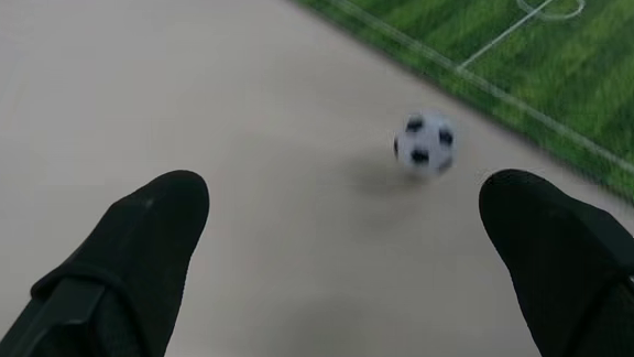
the glossy round soccer ball depth value (mm) ... 160
the glossy round soccer ball physical width (mm) ... 23
